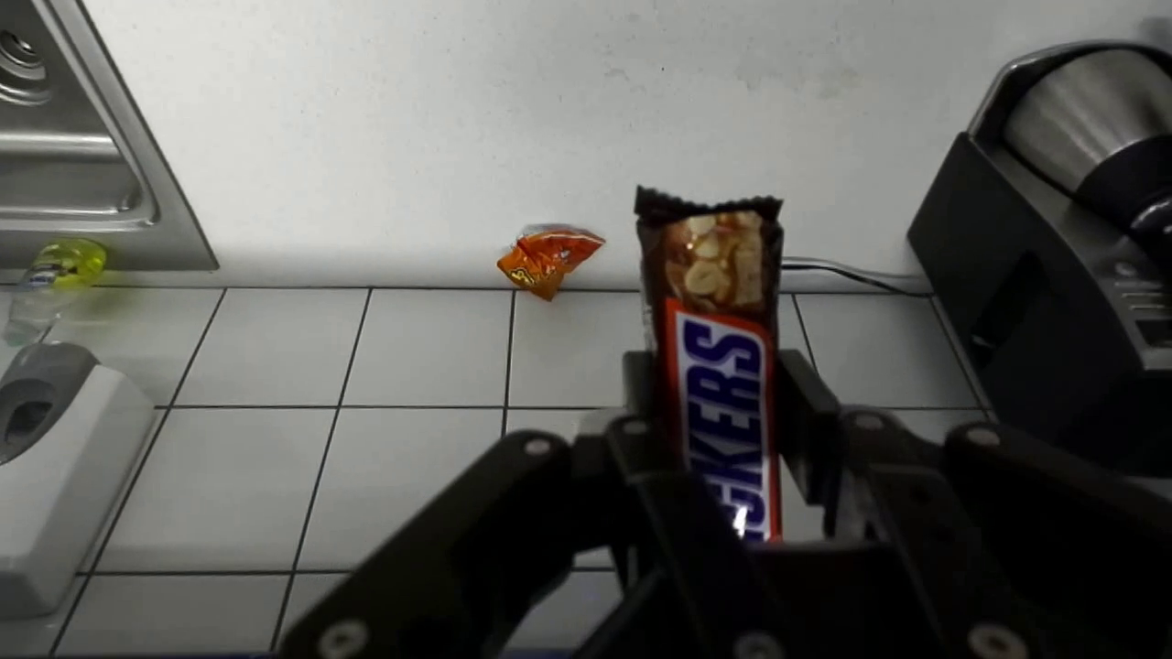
is the orange packet thinner than 6 cm across
Nope.
What depth would a depth sensor at the camera report for the orange packet?
85.9 cm.
